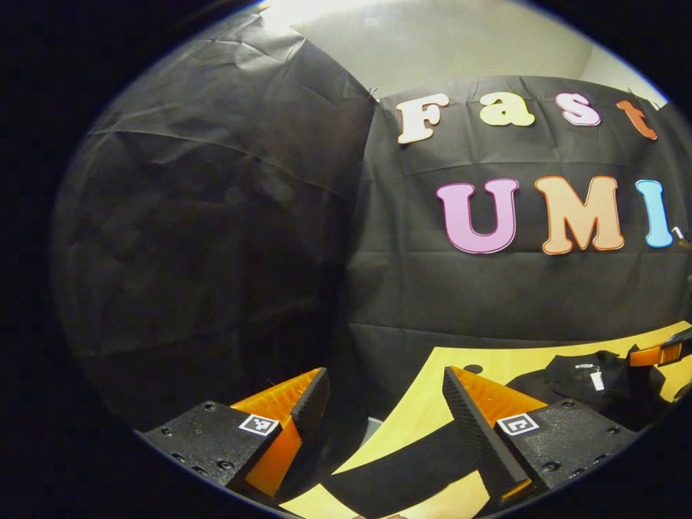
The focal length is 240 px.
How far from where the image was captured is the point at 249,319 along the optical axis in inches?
17.19

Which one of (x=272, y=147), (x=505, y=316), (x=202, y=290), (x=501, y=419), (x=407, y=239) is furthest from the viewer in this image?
(x=407, y=239)

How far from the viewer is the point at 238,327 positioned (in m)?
0.41

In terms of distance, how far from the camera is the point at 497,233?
64.6 cm

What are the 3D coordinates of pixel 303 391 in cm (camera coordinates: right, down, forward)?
(-2.9, 8.5, 11.1)

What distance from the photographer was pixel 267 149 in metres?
0.46

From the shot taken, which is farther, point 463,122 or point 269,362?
point 463,122

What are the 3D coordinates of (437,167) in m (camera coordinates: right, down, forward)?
(0.350, -0.425, 0.796)

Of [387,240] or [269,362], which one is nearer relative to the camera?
[269,362]

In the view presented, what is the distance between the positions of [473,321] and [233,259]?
774 millimetres

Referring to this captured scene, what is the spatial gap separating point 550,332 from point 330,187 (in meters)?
0.97

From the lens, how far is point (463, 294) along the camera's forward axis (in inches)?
28.72

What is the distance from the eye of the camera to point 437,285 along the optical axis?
794 mm

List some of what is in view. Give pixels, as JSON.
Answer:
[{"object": "outstretched sleeve", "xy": [403, 472]}]

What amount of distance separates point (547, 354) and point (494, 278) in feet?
1.16

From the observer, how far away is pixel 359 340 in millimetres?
991

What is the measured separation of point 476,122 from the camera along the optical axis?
0.66m

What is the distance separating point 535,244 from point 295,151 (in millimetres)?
808
